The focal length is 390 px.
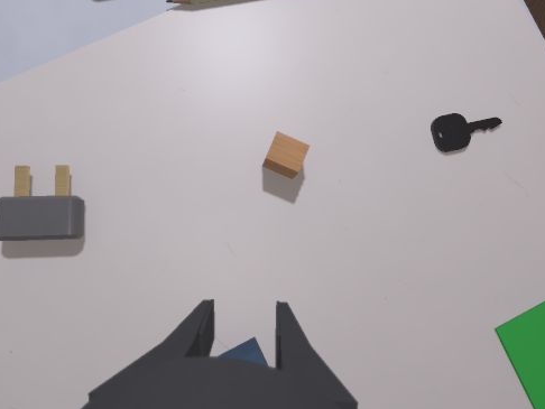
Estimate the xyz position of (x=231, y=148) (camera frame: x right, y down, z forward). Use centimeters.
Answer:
(-2.6, -3.5, 24.7)

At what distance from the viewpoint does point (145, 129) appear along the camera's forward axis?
0.242 meters

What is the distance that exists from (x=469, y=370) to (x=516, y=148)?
5.84 inches

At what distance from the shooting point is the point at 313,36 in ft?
0.857

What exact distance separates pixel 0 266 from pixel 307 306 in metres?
0.181

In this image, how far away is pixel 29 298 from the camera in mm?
223

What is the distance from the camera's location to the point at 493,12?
279mm

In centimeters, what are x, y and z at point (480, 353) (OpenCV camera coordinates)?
(13.0, 9.4, 25.0)

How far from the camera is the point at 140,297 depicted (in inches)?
9.07

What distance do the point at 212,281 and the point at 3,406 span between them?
0.133m

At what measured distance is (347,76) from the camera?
0.856ft

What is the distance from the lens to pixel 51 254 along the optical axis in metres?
0.227

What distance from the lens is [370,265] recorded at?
0.249 m
